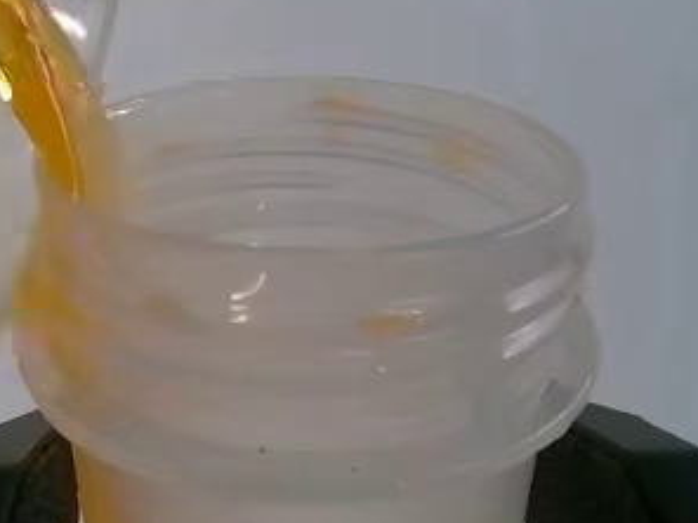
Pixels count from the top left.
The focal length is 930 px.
- Could you estimate how far pixel (64, 389) is from the camera?
A) 0.082 m
B) 0.049 m
- A
- How far away from the viewer does pixel (229, 453) sit?
A) 0.076 m
B) 0.034 m
C) 0.051 m
- A
- What is the depth value of pixel (501, 446)?
A) 0.150 m
B) 0.084 m
- B
